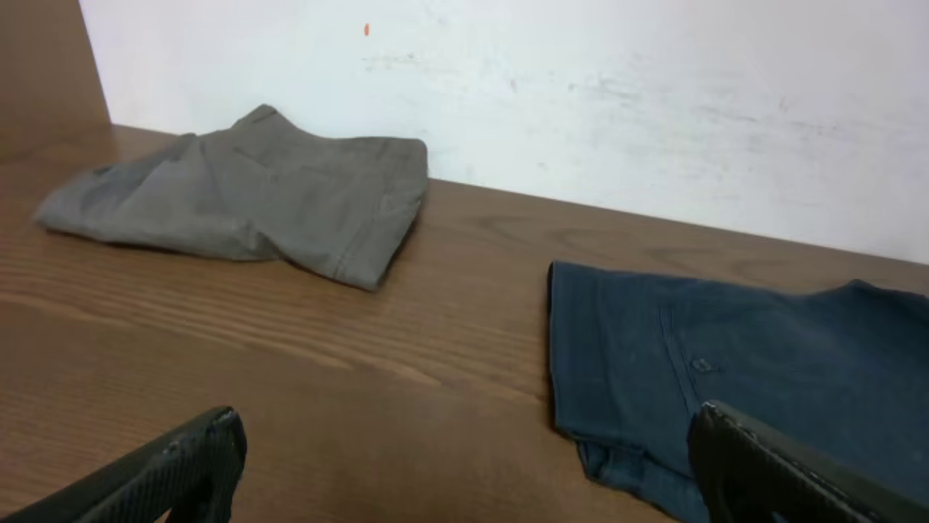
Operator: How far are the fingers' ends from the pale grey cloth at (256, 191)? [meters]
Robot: I estimate 0.437 meters.
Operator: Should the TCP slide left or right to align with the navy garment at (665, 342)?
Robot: Pretty sure it's right.
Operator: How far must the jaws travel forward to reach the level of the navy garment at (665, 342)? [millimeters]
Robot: Approximately 233 millimeters.
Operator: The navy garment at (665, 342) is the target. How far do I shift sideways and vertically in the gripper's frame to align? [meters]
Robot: Shift 0.155 meters right and 0.145 meters down.
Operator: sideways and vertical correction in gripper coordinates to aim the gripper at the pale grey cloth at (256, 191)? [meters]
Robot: You'd move 0.209 meters left and 0.068 meters down.
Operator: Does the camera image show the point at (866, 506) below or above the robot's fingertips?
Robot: The point at (866, 506) appears below the robot's fingertips in the camera image.
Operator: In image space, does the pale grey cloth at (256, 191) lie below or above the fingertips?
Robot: The pale grey cloth at (256, 191) appears above the fingertips in the image.
